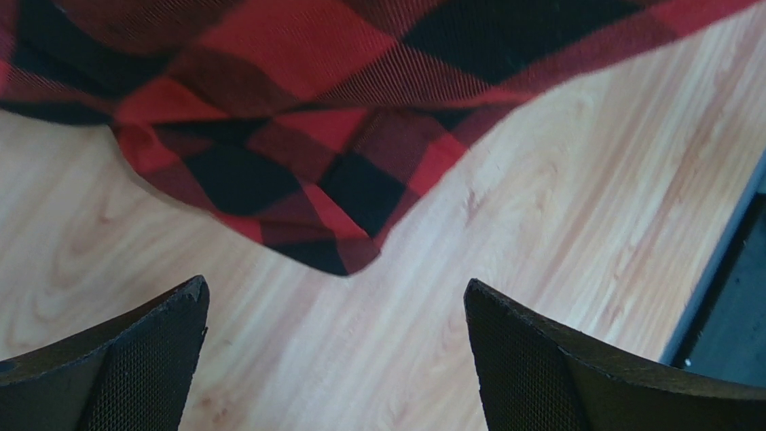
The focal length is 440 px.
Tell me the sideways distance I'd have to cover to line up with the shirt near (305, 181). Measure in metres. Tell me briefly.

0.017 m to the left, approximately.

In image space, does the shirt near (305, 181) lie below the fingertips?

No.

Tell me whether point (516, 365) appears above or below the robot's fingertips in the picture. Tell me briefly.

In the picture, point (516, 365) is below the robot's fingertips.

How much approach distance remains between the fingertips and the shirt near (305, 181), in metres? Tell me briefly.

Still 0.089 m.

